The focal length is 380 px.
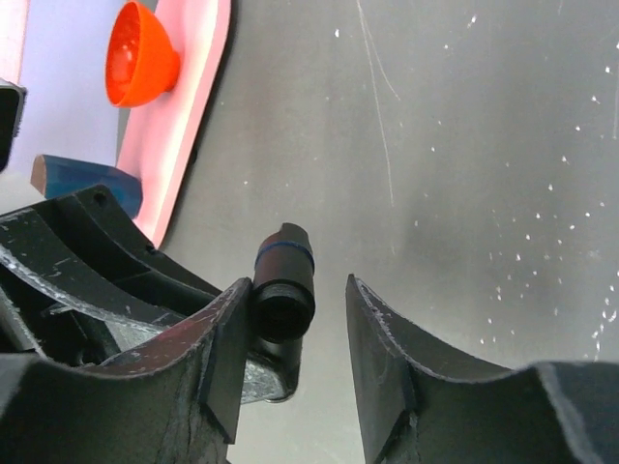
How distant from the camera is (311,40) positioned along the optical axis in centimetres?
32.3

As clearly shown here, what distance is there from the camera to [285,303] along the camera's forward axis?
5.14 inches

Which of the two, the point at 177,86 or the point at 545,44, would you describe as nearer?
the point at 545,44

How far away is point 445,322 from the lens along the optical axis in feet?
0.748

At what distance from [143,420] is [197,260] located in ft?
1.315

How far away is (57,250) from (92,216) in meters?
0.027

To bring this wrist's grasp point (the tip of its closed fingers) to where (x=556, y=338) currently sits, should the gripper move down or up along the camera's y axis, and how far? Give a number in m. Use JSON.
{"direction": "down", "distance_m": 0.031}

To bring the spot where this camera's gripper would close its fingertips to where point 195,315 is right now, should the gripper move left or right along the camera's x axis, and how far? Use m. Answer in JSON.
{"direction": "left", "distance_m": 0.028}

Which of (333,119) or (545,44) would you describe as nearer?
(545,44)

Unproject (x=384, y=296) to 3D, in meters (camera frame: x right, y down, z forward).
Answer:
(0.051, 0.042, 0.260)

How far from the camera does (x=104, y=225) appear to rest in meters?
0.166

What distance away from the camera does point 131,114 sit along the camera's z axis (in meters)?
0.539

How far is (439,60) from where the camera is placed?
23.9 centimetres

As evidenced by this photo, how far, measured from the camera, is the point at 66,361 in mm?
143

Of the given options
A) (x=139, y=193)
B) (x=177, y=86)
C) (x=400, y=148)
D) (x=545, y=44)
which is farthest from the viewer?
(x=139, y=193)

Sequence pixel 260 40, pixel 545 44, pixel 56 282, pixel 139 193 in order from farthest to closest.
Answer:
pixel 139 193 → pixel 260 40 → pixel 545 44 → pixel 56 282

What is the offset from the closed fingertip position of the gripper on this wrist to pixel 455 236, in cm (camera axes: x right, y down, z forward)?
(9.1, -1.9, 7.8)

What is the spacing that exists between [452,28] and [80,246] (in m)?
0.242

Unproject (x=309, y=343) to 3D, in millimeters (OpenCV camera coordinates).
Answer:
(1, 88, 309)

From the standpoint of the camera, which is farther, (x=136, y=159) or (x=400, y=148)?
(x=136, y=159)

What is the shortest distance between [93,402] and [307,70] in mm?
326

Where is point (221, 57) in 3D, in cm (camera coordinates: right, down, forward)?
(-10.0, -20.1, 42.5)

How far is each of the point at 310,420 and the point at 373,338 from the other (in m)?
0.248

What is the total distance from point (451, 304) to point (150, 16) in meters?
0.401

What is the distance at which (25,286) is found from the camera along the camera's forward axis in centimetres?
13.6

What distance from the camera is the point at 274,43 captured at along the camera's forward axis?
0.359 metres

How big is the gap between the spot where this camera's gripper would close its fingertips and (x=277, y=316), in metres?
0.017
